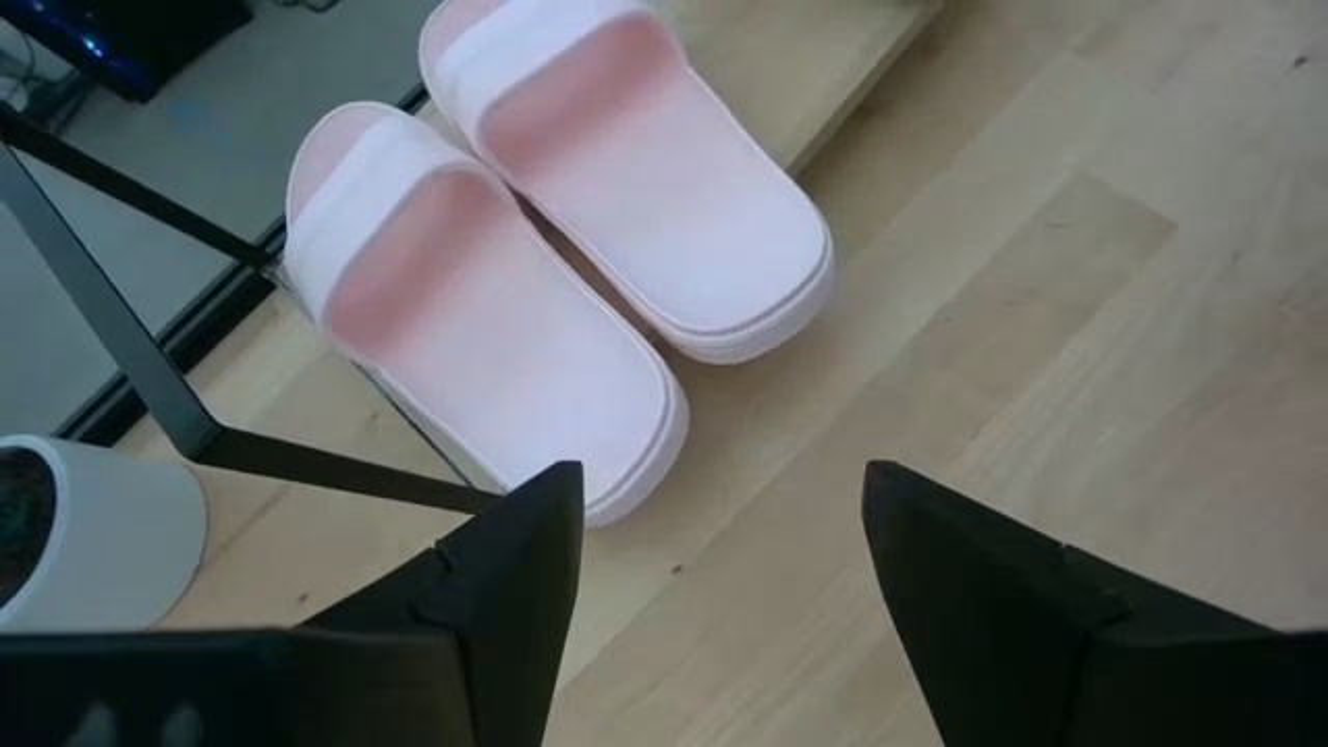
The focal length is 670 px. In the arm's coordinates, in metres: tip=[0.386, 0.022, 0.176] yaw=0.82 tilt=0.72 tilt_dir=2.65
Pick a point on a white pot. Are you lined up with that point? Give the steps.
White pot: at (86, 528)
Spot straight below the gripper: (793, 572)
Error right in the picture ≈ -0.325 m
Error up in the picture ≈ 0.020 m
Picture right, in the arm's axes = (cos(yaw), sin(yaw)) = (cos(0.82), sin(0.82)) = (0.682, 0.731)
Picture up, in the arm's axes = (-sin(yaw), cos(yaw)) = (-0.731, 0.682)
Move = error right × picture right + error up × picture up = -0.325 × (0.682, 0.731) + 0.020 × (-0.731, 0.682) = (-0.236, -0.224) m
Goal = tip + move = (0.386, 0.022) + (-0.236, -0.224) = (0.150, -0.202) m
Length of the move = √((-0.236)² + (-0.224)²) = 0.325 m
Lined up (within 0.02 m)? 0.325 ≥ 0.02, so no
